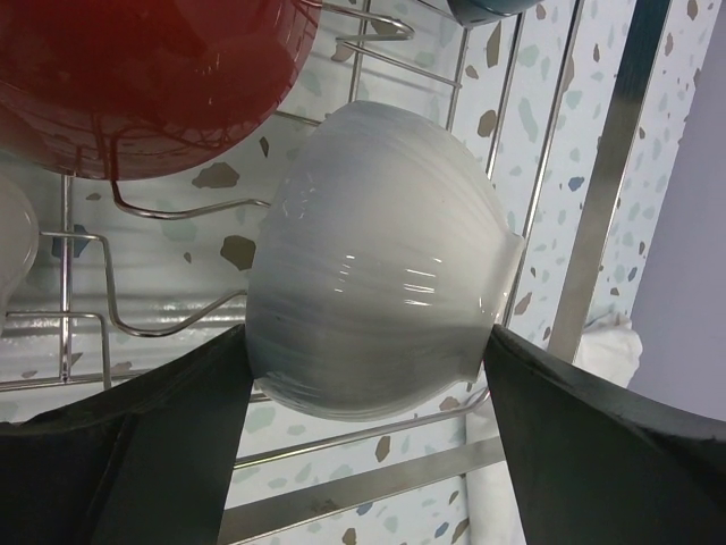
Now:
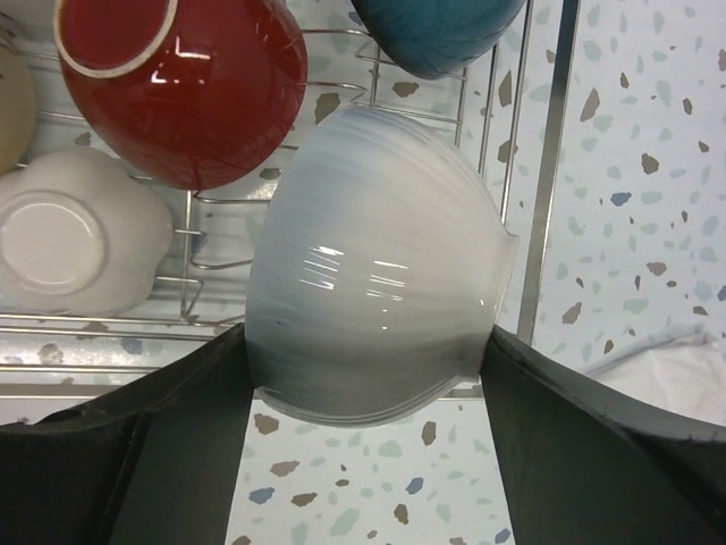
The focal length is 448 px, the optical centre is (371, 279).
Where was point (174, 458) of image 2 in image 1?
on the gripper
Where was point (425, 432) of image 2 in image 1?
[379, 448]
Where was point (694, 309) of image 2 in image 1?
[611, 291]
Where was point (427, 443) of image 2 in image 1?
[380, 459]
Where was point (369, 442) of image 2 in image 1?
[319, 472]
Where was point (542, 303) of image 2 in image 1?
hidden
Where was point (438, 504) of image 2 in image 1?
[386, 517]
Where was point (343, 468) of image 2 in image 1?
hidden
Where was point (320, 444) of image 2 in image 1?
[262, 488]
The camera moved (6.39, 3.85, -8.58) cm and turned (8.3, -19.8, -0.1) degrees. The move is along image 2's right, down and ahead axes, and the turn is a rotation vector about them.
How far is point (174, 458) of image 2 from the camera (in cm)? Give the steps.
In image 1: it moves with the camera, so can't triangulate
Depth by eye ≈ 8.6 cm
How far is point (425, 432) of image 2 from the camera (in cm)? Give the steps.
In image 1: (379, 448)
Lens distortion: small
With the camera's turn undone = (379, 448) rotated by (-8.3, 19.8, 0.1) degrees = (548, 544)
Shift in x = 548 - 425 = 123 px
Pixels from centre = 548 - 371 = 177 px
Depth = (focal length * move right - pixels from centre * move ahead) / shift = (448 * 6.39 - 177 * (-8.58)) / 123 = (2862.72 - (-1518.66)) / 123 = 4381.38 / 123 = 35.6 cm
